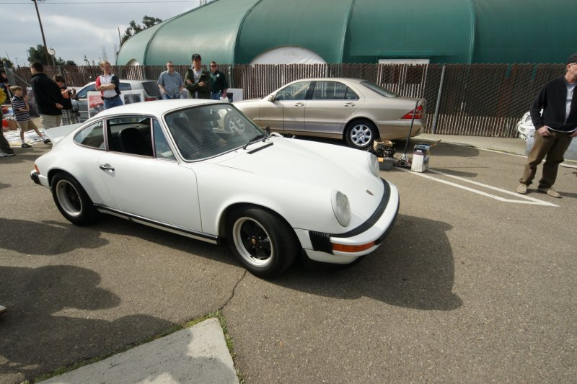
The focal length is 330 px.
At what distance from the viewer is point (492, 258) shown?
3229 mm

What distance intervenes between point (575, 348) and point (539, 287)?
720 mm

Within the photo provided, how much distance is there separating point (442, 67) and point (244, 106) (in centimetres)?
644

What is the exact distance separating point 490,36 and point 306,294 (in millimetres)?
13649

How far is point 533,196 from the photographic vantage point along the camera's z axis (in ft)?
16.4

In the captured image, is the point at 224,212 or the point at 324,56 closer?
the point at 224,212

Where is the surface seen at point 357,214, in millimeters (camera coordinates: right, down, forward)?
(568, 184, 2707)

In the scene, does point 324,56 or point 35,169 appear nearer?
point 35,169

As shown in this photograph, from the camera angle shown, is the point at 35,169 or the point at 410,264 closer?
the point at 410,264

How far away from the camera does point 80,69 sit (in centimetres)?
1711

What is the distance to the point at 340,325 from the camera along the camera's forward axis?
239cm

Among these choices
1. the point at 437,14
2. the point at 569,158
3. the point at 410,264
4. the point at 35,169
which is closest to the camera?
the point at 410,264

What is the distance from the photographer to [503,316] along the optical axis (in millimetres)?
2455

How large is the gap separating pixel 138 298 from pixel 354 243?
182cm

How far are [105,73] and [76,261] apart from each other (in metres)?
5.57

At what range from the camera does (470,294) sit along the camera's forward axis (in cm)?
270

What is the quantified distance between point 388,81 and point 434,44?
114 inches

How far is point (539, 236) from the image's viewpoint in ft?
12.1

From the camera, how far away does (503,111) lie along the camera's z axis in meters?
10.3

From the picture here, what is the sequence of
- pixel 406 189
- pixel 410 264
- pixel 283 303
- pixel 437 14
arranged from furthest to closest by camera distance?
pixel 437 14 > pixel 406 189 > pixel 410 264 > pixel 283 303

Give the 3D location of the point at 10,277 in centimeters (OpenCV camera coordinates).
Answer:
(-255, 78, 301)

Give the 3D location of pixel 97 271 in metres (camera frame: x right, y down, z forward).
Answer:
(-1.80, 0.75, 3.08)

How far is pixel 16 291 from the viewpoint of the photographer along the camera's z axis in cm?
281
